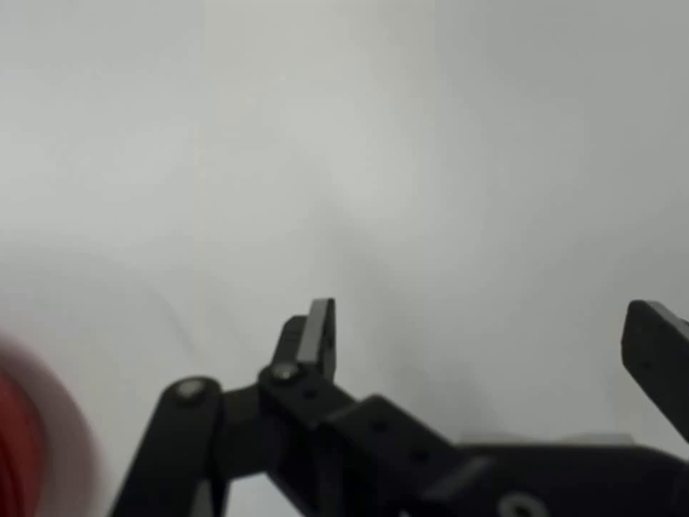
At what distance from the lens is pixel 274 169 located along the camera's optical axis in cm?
26.9

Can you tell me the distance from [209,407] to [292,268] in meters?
0.174

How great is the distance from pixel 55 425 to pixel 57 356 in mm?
43

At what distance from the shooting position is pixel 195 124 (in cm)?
27.4

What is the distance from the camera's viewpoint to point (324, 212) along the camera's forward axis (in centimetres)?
26.8

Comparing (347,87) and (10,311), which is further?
(10,311)

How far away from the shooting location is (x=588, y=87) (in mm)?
233

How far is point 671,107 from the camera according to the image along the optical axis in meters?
0.227

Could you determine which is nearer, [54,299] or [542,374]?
[542,374]

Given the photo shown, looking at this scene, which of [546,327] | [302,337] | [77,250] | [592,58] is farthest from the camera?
[77,250]

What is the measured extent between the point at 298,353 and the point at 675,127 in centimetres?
20.6

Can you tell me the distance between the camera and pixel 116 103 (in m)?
0.281

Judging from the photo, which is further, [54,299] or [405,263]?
[54,299]

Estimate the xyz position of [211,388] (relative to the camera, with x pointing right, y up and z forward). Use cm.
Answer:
(-2.7, -2.7, 11.0)

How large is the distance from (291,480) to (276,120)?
192mm

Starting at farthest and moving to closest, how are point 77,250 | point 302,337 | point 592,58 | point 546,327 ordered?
point 77,250
point 546,327
point 592,58
point 302,337

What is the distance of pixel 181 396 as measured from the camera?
4.16 inches

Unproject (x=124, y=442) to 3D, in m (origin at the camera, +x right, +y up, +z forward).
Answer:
(-0.127, -0.107, 0.316)

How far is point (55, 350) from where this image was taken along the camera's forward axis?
314 millimetres

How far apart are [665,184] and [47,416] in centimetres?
35.8

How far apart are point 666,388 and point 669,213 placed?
5.23 inches

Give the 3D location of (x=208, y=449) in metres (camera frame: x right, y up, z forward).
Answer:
(-0.024, -0.033, 0.093)

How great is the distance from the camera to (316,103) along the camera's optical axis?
25.9 centimetres
